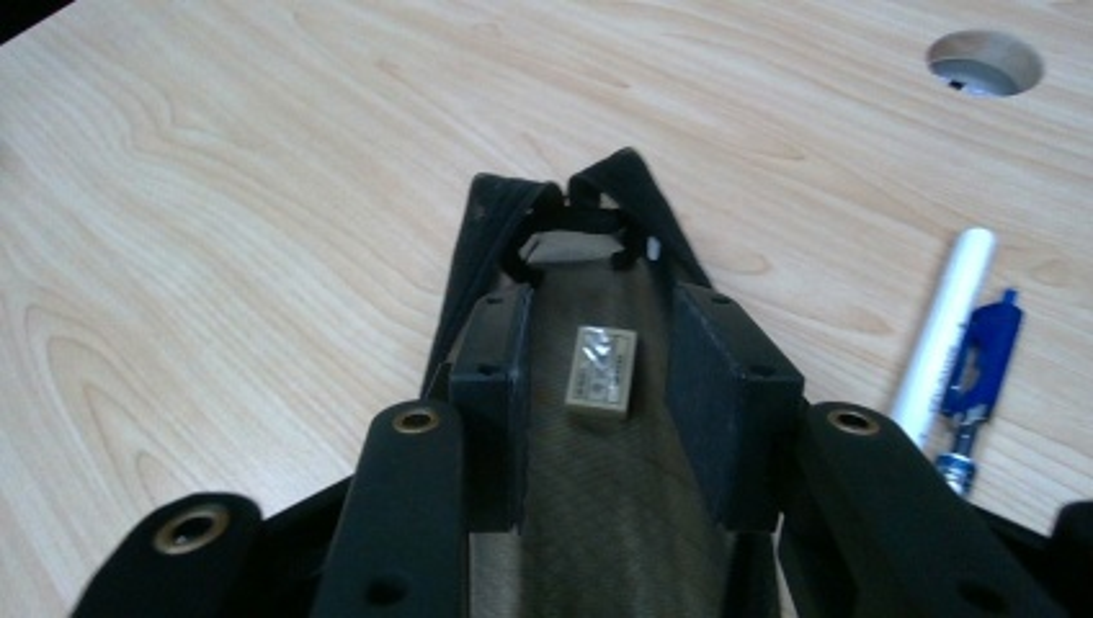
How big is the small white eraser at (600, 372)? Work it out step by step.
Physical size ~ 3.3 cm
Edges: (595, 415), (607, 329)
Size in the image = sqrt((607 - 595)**2 + (415 - 329)**2) = 87 px
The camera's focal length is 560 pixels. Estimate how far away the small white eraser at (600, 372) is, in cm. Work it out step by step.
Distance from the camera = focal length * physical size / size in the image = 560 * 3.3 / 87 = 21.2 cm
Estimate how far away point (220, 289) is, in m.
0.267
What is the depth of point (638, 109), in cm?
29.0
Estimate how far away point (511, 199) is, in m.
0.186
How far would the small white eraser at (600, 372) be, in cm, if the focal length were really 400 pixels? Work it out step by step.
Distance from the camera = focal length * physical size / size in the image = 400 * 3.3 / 87 = 15.2 cm
